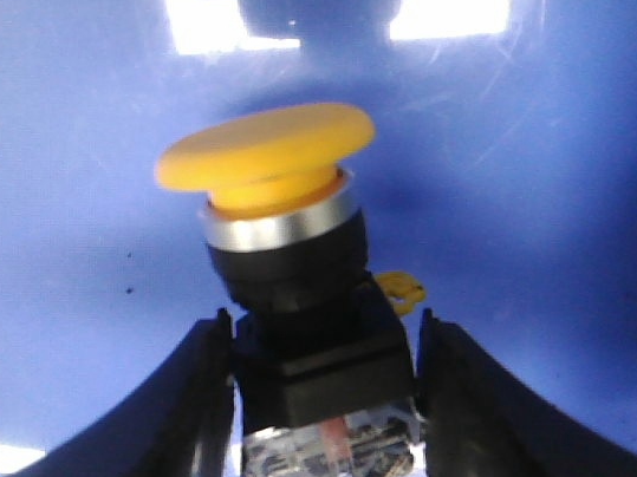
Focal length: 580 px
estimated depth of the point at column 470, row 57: 13.2 cm.
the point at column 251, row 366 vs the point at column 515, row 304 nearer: The point at column 251, row 366.
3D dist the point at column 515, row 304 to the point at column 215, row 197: 9.1 cm.
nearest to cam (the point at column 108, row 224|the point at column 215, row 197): The point at column 215, row 197.
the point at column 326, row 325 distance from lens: 10.9 cm.
